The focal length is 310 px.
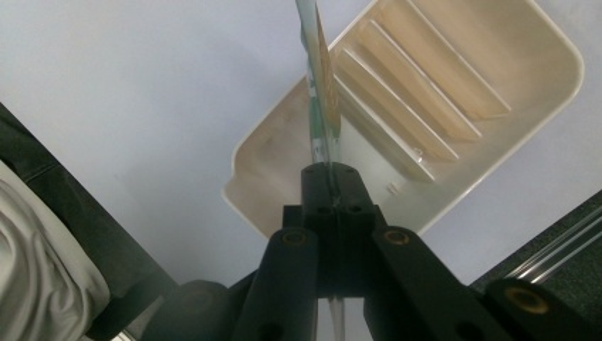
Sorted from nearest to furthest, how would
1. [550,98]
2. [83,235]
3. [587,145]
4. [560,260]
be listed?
[550,98] < [587,145] < [83,235] < [560,260]

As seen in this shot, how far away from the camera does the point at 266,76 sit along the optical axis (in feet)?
0.963

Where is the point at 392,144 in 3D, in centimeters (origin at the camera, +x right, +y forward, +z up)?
(8.6, 28.9, 2.4)

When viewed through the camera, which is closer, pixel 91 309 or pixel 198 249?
pixel 198 249

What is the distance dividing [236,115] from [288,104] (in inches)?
2.25

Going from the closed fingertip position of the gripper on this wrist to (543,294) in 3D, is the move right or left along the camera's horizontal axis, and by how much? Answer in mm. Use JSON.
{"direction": "right", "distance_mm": 36}

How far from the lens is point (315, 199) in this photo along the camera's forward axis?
9.2 centimetres

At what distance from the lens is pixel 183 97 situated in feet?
0.992

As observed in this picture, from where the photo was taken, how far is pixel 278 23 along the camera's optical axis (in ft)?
0.938

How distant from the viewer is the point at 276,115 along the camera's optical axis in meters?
0.272

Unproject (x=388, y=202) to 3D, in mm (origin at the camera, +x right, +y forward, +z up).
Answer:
(85, 298, -31)

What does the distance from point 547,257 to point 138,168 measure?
51.72 inches

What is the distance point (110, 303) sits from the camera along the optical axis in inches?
20.76

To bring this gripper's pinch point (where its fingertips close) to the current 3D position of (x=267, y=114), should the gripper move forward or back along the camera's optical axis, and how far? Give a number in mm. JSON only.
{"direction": "forward", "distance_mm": 139}

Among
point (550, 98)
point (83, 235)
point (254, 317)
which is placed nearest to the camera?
point (254, 317)

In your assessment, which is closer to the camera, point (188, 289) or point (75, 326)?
point (188, 289)

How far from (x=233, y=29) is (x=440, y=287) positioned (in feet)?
0.960

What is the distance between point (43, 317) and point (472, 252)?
21.47 inches

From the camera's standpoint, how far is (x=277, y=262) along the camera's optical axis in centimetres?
6.7

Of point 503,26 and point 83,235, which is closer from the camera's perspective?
point 503,26

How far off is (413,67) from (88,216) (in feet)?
1.533

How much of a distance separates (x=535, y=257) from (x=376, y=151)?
113.2 cm

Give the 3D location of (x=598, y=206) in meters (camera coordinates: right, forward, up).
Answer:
(1.008, 1.039, -0.124)

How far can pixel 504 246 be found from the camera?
31.0 centimetres

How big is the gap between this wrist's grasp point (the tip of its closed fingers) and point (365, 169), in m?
0.193

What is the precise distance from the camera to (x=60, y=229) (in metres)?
0.429

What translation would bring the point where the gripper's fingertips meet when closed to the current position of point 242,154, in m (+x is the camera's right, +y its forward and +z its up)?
(-0.060, 0.160, 0.021)
